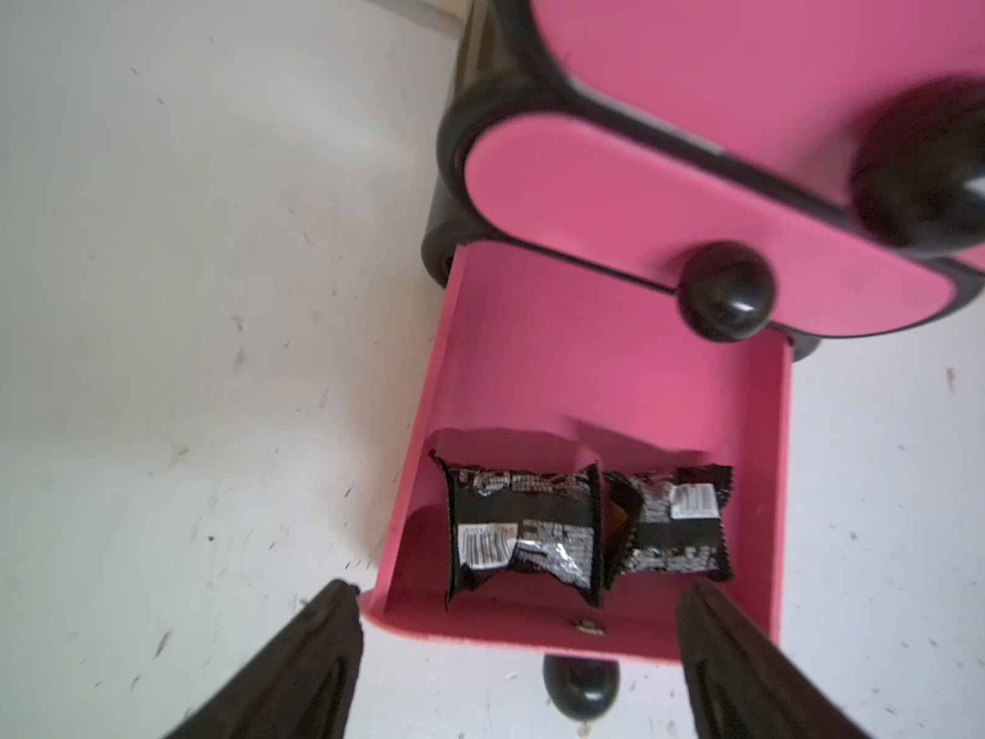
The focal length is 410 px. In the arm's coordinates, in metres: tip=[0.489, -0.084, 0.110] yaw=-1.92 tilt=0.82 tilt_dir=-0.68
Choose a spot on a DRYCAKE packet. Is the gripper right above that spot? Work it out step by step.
DRYCAKE packet: at (526, 519)
Going straight down, the gripper lands at: (468, 564)
Gap right in the picture ≈ 0.021 m
Gap up in the picture ≈ 0.014 m
Picture right, in the arm's axes = (cos(yaw), sin(yaw)) = (cos(-1.92), sin(-1.92)) = (-0.342, -0.940)
Picture up, in the arm's axes = (-sin(yaw), cos(yaw)) = (0.940, -0.342)
Move = gap right * picture right + gap up * picture up = 0.021 * (-0.342, -0.940) + 0.014 * (0.940, -0.342) = (0.006, -0.025) m
New position = tip + move = (0.489, -0.084) + (0.006, -0.025) = (0.495, -0.109) m
Distance to move = sqrt(0.006^2 + (-0.025)^2) = 0.026 m
Lined up (within 0.02 m)? 0.026 >= 0.02, so no
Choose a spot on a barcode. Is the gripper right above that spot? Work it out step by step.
Barcode: at (485, 540)
Going straight down, the gripper lands at: (468, 564)
Gap right in the picture ≈ 0.007 m
Gap up in the picture ≈ 0.008 m
Picture right, in the arm's axes = (cos(yaw), sin(yaw)) = (cos(-1.92), sin(-1.92)) = (-0.342, -0.940)
Picture up, in the arm's axes = (-sin(yaw), cos(yaw)) = (0.940, -0.342)
Move = gap right * picture right + gap up * picture up = 0.007 * (-0.342, -0.940) + 0.008 * (0.940, -0.342) = (0.005, -0.009) m
New position = tip + move = (0.489, -0.084) + (0.005, -0.009) = (0.494, -0.093) m
Distance to move = sqrt(0.005^2 + (-0.009)^2) = 0.010 m
Lined up (within 0.02 m)? 0.010 < 0.02, so yes
